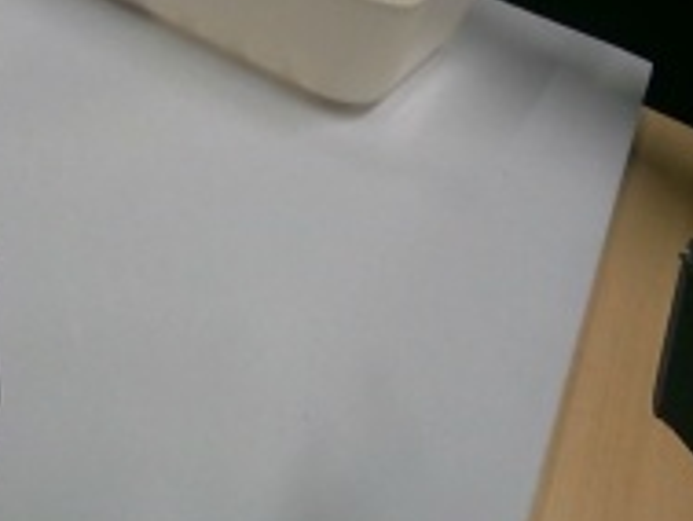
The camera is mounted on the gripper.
[INFO] more distant of the spot at pixel (592, 405) / the spot at pixel (60, 398): the spot at pixel (592, 405)
[INFO] more distant of the spot at pixel (463, 166) / the spot at pixel (34, 266): the spot at pixel (463, 166)
[INFO] more distant of the spot at pixel (562, 218) / the spot at pixel (522, 489): the spot at pixel (562, 218)
[INFO] range the spot at pixel (592, 405) to the spot at pixel (34, 266): 18 centimeters
[INFO] Distance (the spot at pixel (632, 354), the spot at pixel (522, 489)): 11 centimeters
